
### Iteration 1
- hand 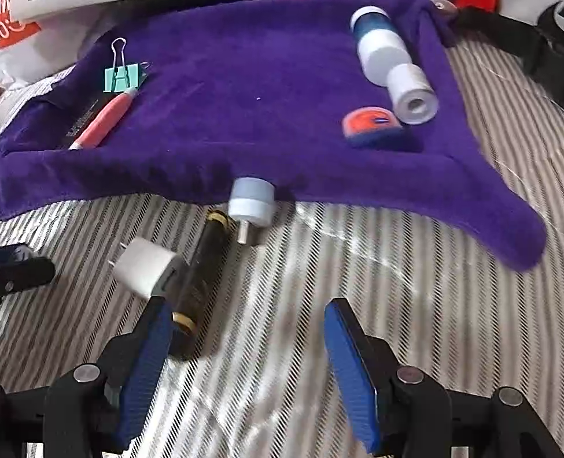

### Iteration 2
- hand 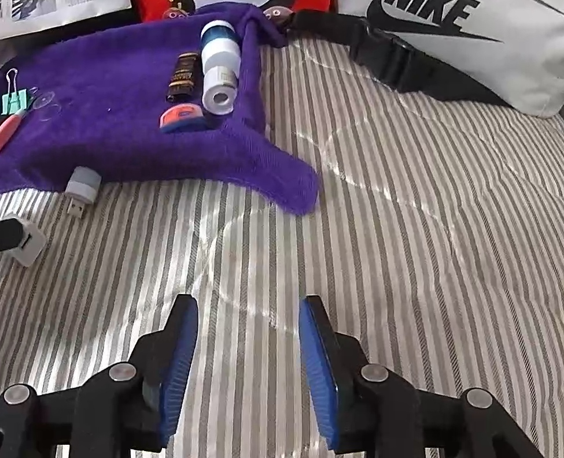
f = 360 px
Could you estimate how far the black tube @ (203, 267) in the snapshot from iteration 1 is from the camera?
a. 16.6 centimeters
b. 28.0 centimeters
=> a. 16.6 centimeters
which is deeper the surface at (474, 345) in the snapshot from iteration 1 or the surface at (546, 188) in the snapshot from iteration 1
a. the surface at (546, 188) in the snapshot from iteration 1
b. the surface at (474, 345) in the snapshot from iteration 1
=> a. the surface at (546, 188) in the snapshot from iteration 1
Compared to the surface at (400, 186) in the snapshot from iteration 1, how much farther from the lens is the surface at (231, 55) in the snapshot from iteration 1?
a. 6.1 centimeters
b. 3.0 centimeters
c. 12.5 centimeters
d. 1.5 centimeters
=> c. 12.5 centimeters
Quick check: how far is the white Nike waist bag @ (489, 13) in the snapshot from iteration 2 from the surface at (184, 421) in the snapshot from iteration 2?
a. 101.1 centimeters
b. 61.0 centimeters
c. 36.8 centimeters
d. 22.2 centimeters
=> c. 36.8 centimeters
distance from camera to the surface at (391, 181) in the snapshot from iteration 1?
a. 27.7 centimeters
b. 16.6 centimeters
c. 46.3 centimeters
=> b. 16.6 centimeters
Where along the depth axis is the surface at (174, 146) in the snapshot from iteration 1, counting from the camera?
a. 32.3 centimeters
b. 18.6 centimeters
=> b. 18.6 centimeters
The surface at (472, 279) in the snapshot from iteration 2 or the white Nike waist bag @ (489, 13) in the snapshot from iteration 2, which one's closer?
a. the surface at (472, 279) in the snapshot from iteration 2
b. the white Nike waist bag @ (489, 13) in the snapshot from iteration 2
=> a. the surface at (472, 279) in the snapshot from iteration 2
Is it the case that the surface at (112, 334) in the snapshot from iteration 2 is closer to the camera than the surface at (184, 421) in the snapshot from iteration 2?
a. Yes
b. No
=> b. No
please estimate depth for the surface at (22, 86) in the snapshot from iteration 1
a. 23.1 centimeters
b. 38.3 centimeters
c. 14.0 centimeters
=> b. 38.3 centimeters
